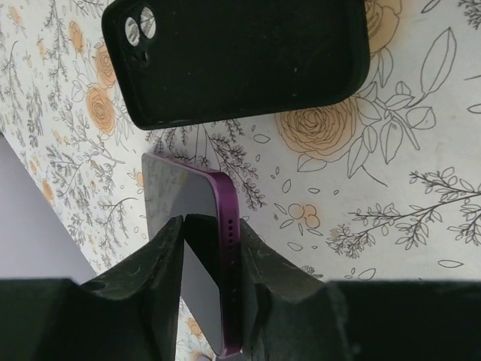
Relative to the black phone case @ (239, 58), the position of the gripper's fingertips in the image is lower.
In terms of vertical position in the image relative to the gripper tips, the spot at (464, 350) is further down.
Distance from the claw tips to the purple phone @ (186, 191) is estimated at 2 centimeters.
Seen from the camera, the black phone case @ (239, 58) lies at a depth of 15 centimeters.
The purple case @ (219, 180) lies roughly 4 centimeters from the fingertips.
